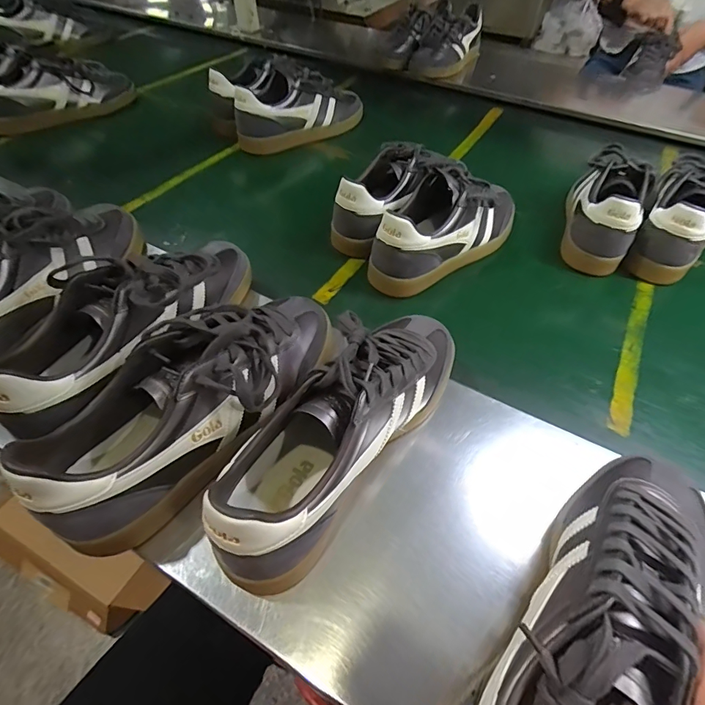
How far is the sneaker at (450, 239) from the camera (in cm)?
55.2
